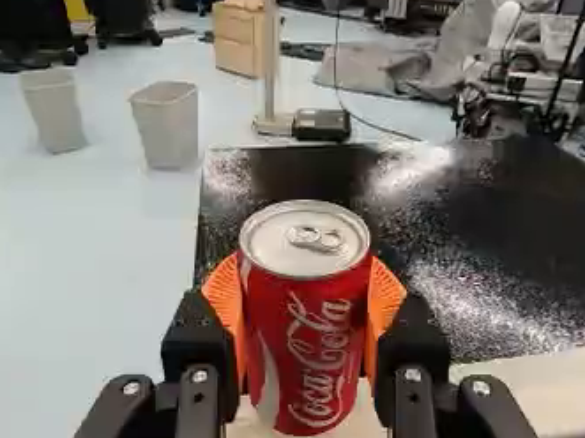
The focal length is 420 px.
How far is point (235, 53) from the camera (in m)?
3.608
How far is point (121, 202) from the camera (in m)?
1.882
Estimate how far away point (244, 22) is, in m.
3.340
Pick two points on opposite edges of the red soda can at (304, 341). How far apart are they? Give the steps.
Actual size ≈ 12.1 cm
Endpoints: (304, 202), (304, 435)
Size in the image = 435 - 202 = 233 px
